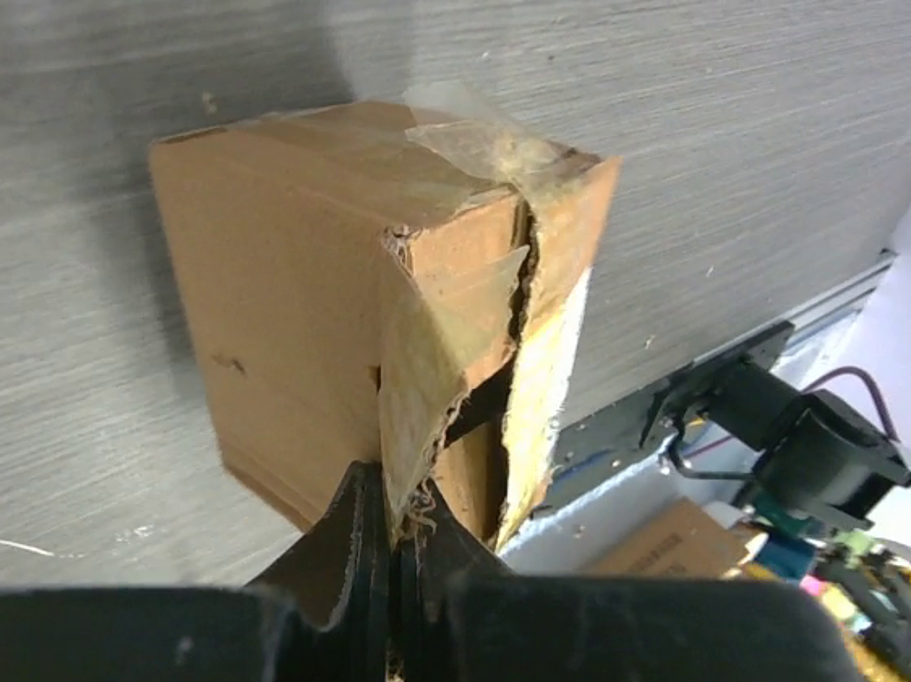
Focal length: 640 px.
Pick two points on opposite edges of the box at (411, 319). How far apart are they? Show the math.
Physical span ~ 10.8 cm
Edge pixels: (184, 303), (577, 332)
Span in the image = sqrt((577 - 184)**2 + (332 - 303)**2) = 394 px
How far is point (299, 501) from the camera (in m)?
0.18
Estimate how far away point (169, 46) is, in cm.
16.2
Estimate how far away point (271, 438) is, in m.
0.17
